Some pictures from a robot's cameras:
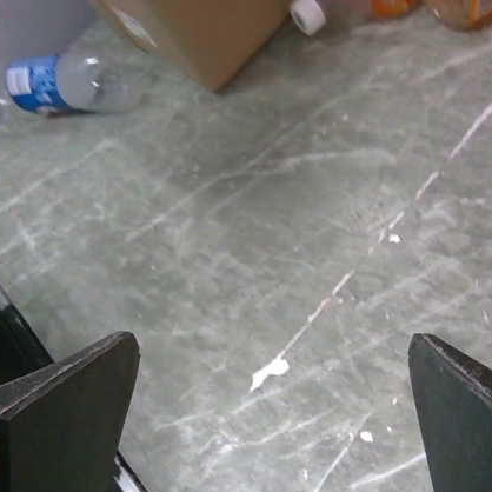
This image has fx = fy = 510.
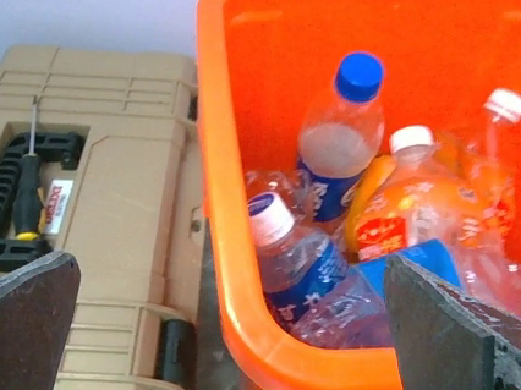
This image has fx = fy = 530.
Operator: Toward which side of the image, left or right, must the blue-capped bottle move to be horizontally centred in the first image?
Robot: right
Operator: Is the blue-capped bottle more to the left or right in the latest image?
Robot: right
